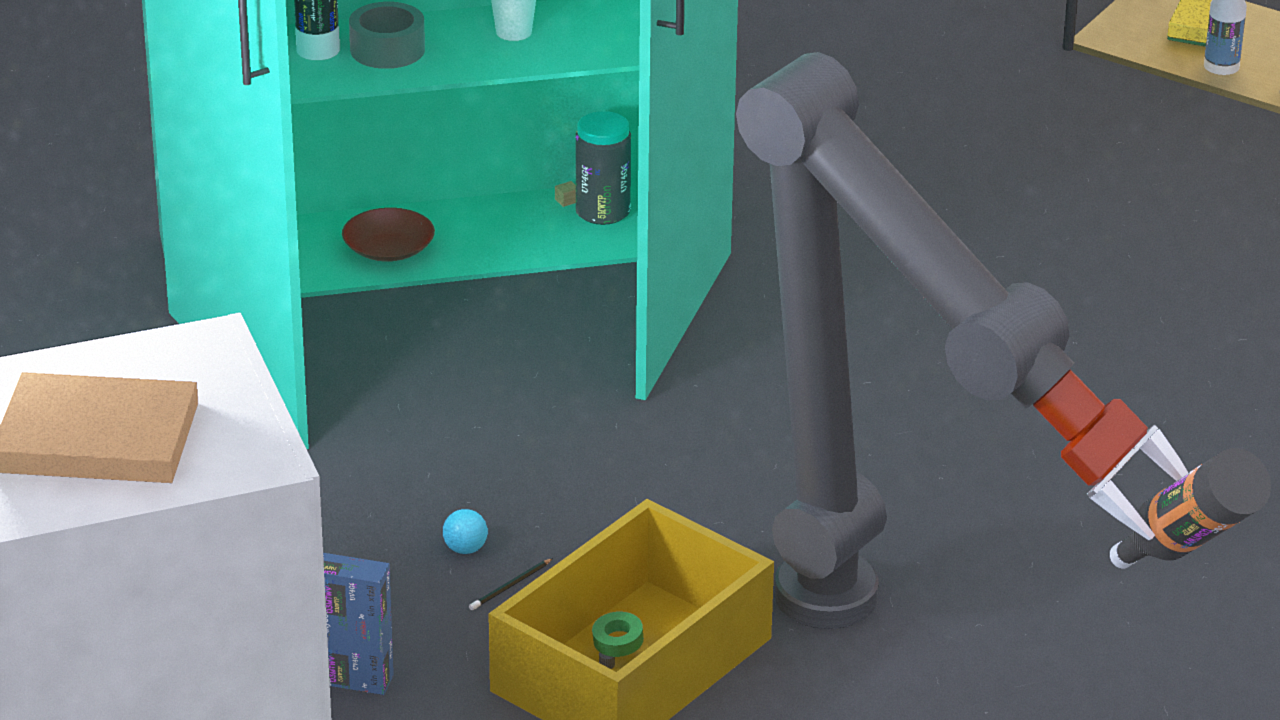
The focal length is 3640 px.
Question: Of the pencil @ (509, 584) and the box @ (96, 426), is the latter farther from the camera? (Y/N)
Answer: N

Question: Of the point at (843, 257) and the point at (735, 666), is the latter farther from the camera? (Y/N)
Answer: N

Question: Of the point at (198, 712) and the ball @ (465, 531), is the latter farther from the camera? (Y/N)
Answer: Y

Question: Of the point at (444, 115) and the point at (490, 674), is the latter farther from the camera? (Y/N)
Answer: N

Question: what is distance of the point at (1054, 482) to the camera
Answer: 15.7 feet

